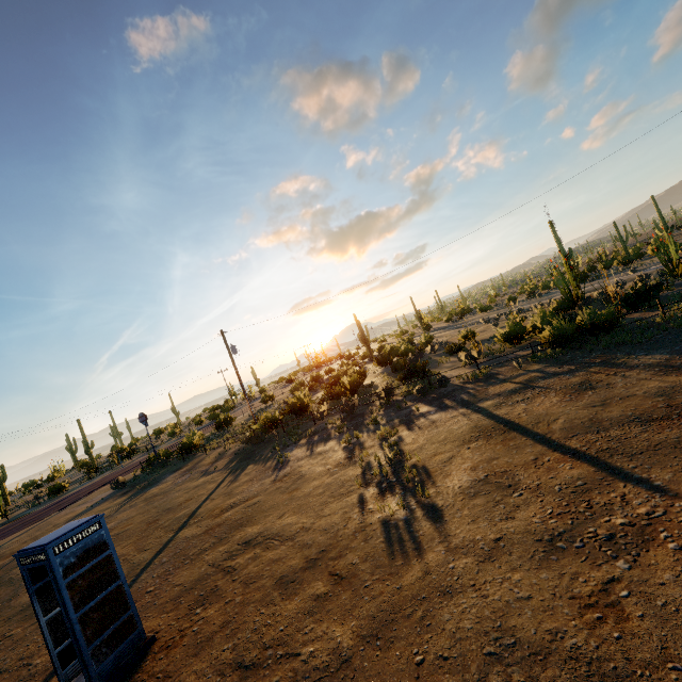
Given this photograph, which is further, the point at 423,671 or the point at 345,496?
the point at 345,496

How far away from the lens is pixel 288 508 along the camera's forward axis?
10.6m

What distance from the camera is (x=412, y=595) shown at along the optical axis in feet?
17.6

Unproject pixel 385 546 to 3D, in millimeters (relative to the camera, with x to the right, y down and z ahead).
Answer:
(891, 4133, 6871)

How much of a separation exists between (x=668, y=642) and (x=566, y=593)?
3.45 feet

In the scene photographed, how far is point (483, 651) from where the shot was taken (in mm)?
4059

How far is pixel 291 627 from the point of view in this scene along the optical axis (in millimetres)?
5668

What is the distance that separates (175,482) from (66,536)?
16.0 meters

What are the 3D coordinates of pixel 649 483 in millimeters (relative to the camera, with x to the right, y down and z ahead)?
(5205, 2400, 5754)

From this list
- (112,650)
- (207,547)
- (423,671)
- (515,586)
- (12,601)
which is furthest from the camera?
(12,601)

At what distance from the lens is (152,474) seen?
26.1 metres

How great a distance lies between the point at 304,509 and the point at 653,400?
9.77m

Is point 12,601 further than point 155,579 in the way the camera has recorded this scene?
Yes

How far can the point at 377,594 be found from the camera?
5676 mm

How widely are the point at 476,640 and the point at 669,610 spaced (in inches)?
83.3

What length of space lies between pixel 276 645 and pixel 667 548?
5771mm

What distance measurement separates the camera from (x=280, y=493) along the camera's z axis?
12227 millimetres

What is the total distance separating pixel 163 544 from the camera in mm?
11586

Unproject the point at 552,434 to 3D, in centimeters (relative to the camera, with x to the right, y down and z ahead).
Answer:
(548, 241, 883)

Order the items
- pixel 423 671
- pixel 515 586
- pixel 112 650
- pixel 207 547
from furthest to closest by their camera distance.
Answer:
pixel 207 547 → pixel 112 650 → pixel 515 586 → pixel 423 671

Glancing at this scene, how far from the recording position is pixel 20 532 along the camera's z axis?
2305 cm

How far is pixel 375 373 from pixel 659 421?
95.1ft

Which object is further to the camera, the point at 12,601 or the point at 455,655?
the point at 12,601
